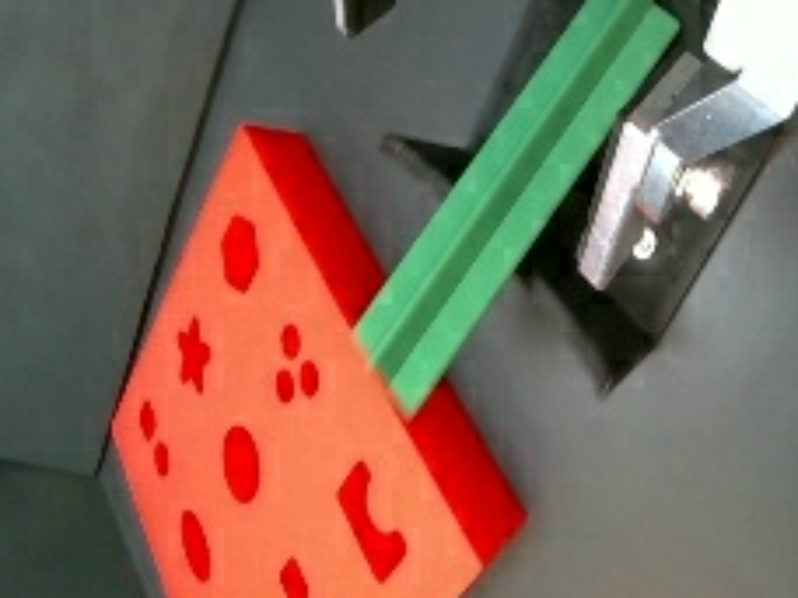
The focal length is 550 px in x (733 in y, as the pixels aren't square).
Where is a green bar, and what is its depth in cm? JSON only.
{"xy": [449, 278], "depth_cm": 20.0}
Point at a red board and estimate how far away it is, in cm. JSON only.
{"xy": [288, 508], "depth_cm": 30.7}
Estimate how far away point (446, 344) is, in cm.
19.7
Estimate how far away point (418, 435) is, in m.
0.266
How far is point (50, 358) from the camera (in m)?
0.472
